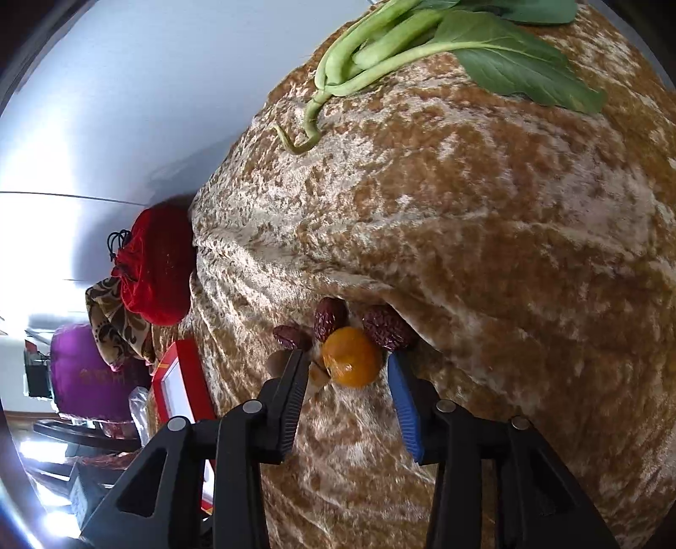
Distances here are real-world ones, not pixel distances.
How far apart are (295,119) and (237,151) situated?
97mm

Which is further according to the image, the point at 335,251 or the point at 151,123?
the point at 151,123

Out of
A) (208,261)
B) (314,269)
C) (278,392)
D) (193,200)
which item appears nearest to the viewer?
(278,392)

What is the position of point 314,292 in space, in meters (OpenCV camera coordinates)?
(-0.017, 0.001, 0.150)

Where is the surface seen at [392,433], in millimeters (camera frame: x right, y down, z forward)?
(25, 76, 121)

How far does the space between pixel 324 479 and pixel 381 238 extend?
171 millimetres

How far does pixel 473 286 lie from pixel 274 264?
11.9cm

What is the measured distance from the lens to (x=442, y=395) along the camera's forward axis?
0.110 metres

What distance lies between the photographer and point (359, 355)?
124 millimetres

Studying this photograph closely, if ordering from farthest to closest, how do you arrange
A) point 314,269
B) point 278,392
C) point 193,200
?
point 193,200
point 314,269
point 278,392

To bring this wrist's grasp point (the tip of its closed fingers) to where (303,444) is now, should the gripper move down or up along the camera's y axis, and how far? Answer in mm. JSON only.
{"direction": "down", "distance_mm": 84}

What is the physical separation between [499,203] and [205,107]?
0.891 feet

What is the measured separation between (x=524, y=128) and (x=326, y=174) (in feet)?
0.389

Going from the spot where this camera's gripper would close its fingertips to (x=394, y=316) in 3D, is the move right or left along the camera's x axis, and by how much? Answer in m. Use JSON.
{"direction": "right", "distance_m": 0.022}

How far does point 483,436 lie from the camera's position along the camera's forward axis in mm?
63

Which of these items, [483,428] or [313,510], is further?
[313,510]

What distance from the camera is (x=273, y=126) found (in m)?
0.192

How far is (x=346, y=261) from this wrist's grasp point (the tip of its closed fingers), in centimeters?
5.4

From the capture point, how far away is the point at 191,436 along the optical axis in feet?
0.202

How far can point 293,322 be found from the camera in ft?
0.572

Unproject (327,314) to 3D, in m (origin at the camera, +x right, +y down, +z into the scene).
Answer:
(-0.010, 0.014, 0.145)

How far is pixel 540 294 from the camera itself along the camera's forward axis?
0.270 ft

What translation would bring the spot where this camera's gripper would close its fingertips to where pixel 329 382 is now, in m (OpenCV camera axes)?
(-0.011, 0.023, 0.031)

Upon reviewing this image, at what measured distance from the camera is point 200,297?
25.5cm

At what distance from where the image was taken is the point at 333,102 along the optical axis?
0.154 metres

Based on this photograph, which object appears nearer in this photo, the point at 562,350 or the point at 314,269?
the point at 562,350
